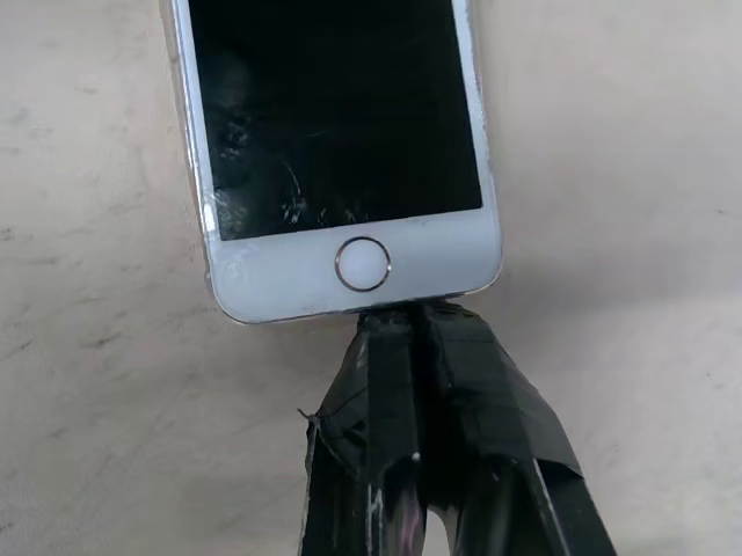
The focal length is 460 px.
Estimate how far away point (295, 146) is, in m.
0.085
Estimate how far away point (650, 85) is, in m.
0.112
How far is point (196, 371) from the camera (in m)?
0.096
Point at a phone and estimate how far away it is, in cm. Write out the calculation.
Position in the image: (333, 112)
Opposite edges: (190, 164), (485, 125)
Size in the image = sqrt((485 - 190)^2 + (164 - 125)^2) = 298 px
Physical size: about 5.9 cm
Depth = focal length * physical size / size in the image = 460 * 5.9 / 298 = 9.1 cm
